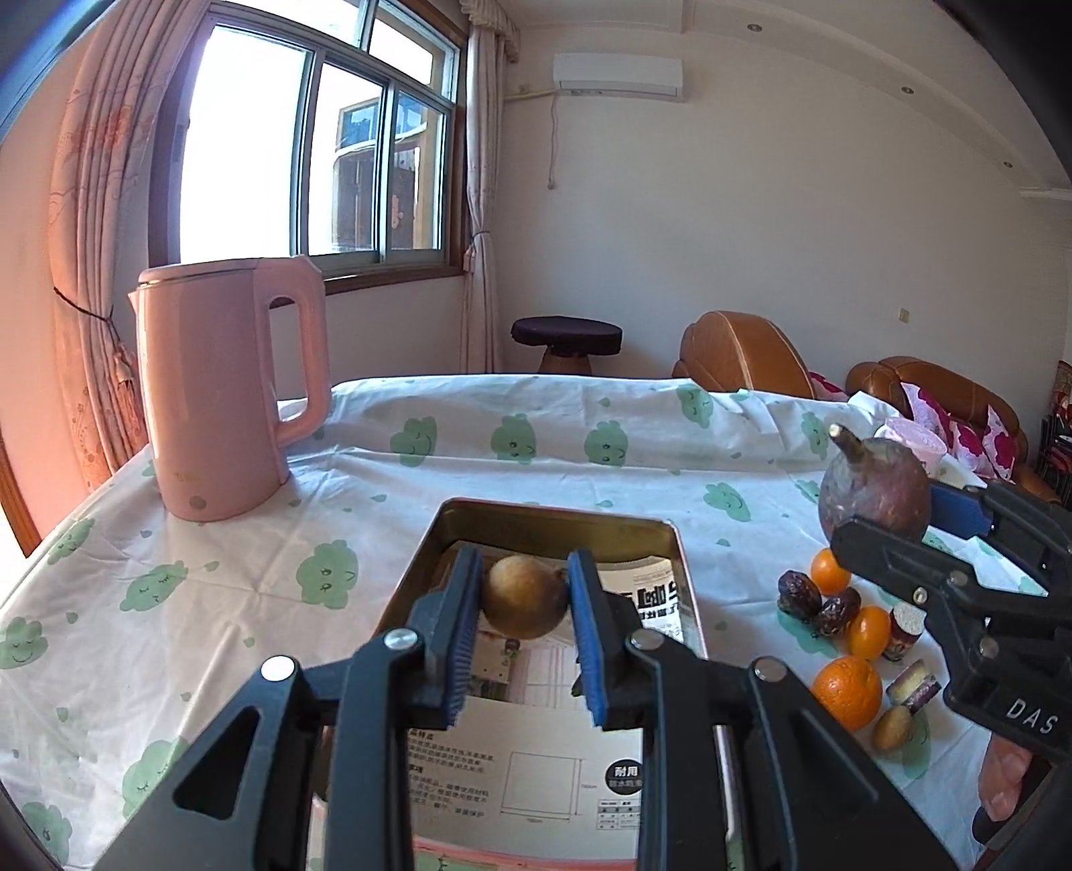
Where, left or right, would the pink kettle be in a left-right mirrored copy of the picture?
right
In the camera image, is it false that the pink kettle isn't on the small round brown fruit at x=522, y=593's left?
yes
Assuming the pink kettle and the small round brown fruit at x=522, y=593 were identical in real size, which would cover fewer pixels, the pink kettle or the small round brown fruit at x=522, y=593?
the pink kettle
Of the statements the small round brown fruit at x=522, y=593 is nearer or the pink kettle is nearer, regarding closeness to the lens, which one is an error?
the pink kettle is nearer
